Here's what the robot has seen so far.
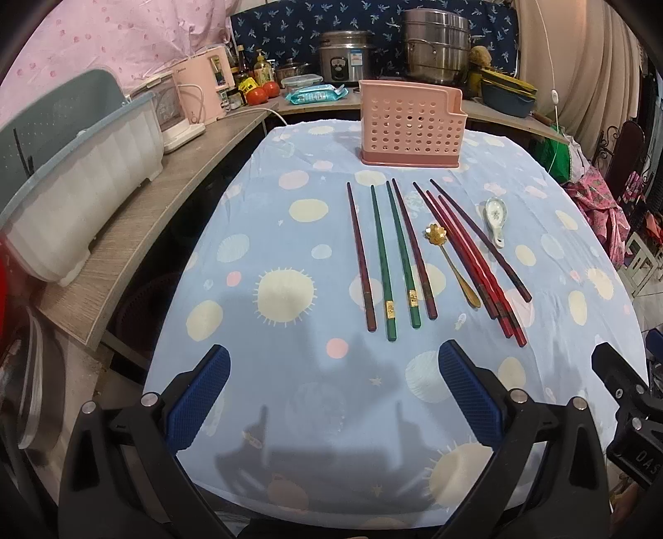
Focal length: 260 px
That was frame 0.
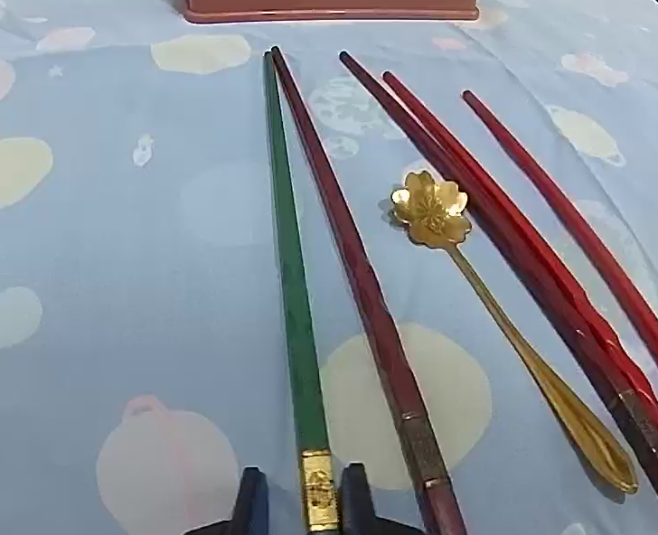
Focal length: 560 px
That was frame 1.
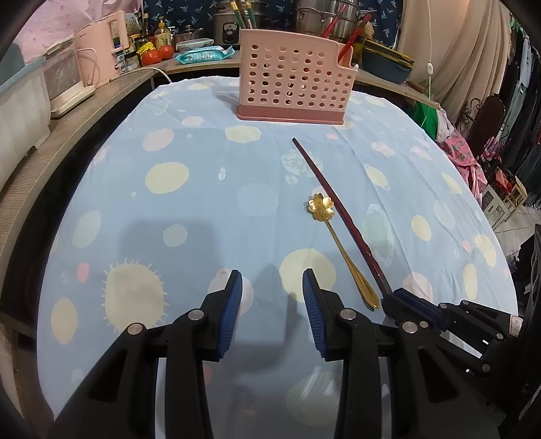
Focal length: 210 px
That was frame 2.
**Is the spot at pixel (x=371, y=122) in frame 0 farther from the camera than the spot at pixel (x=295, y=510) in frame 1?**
Yes

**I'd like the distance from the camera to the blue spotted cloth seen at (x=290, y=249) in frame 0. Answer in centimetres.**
About 29.9 cm

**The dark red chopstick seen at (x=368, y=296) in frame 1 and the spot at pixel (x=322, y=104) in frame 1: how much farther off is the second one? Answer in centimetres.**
About 7.1 cm

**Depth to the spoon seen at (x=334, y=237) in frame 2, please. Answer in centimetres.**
About 18.8 cm

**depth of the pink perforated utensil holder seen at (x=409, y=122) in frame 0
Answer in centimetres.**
About 35.0 cm

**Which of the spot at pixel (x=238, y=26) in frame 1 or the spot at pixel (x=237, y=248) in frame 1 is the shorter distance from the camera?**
The spot at pixel (x=237, y=248) in frame 1

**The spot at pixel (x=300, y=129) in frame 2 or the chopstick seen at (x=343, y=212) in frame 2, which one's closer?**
The chopstick seen at (x=343, y=212) in frame 2

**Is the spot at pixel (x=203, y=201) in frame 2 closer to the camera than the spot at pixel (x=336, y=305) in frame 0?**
Yes

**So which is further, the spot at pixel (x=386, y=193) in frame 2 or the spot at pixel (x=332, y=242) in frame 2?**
The spot at pixel (x=386, y=193) in frame 2

